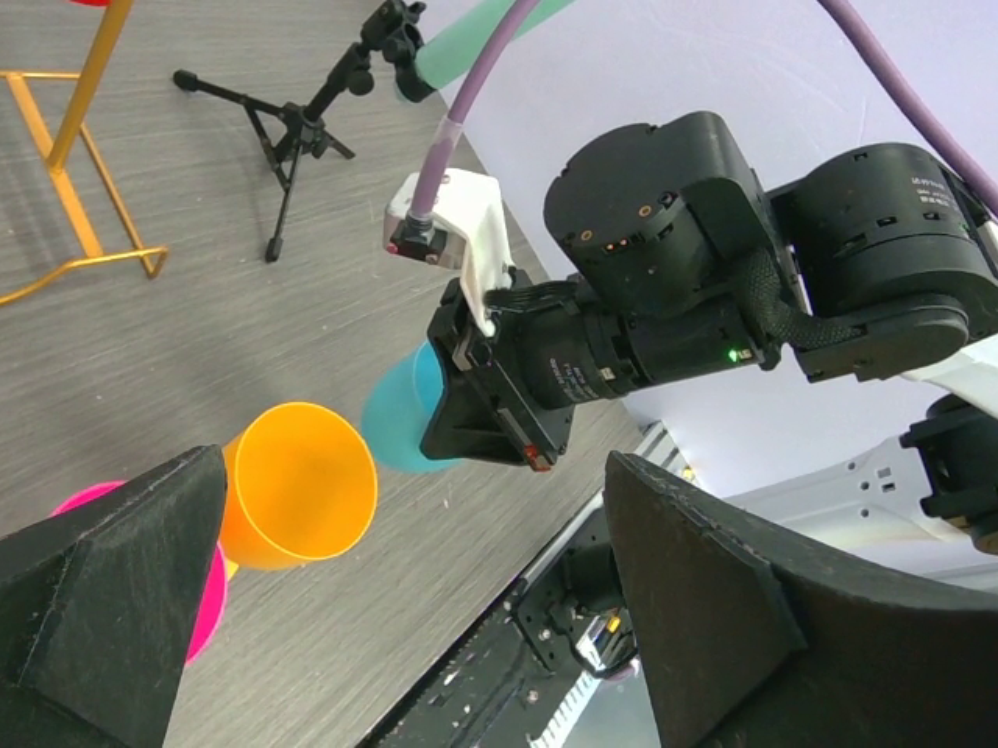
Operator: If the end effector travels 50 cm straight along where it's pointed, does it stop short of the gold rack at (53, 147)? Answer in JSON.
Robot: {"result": false}
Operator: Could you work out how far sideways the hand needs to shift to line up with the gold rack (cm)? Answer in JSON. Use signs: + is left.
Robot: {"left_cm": 24.1}
